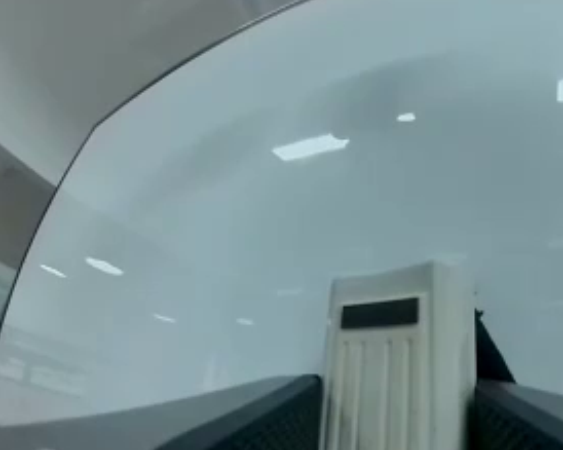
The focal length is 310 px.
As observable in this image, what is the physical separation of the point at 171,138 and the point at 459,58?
36.0cm

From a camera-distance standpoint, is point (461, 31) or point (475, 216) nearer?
point (475, 216)

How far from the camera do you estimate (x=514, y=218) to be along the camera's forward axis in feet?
0.394

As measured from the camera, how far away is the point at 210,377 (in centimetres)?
19.2

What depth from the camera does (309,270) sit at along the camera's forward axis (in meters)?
0.182

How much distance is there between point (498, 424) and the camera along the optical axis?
0.061m

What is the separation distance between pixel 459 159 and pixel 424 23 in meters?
0.186

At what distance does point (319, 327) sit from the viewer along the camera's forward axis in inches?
6.29

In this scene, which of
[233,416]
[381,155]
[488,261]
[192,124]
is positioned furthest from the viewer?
[192,124]

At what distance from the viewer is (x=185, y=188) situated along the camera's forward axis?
32.4 cm

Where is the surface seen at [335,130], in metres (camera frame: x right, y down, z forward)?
(0.039, -0.073, 0.231)

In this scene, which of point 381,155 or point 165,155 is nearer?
point 381,155

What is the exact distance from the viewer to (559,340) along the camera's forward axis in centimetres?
8.6

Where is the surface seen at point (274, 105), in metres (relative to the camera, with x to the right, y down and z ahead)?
(-0.011, -0.117, 0.307)

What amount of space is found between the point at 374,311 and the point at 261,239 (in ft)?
0.435

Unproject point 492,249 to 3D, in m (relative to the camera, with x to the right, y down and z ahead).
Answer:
(0.097, 0.012, 0.121)

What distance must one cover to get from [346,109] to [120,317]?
10.70 inches

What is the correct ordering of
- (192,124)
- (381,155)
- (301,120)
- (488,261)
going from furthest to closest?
(192,124) > (301,120) > (381,155) > (488,261)

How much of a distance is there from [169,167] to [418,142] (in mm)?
293

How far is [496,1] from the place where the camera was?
210 millimetres

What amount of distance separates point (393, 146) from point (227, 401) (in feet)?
0.559

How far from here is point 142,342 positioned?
0.827 ft
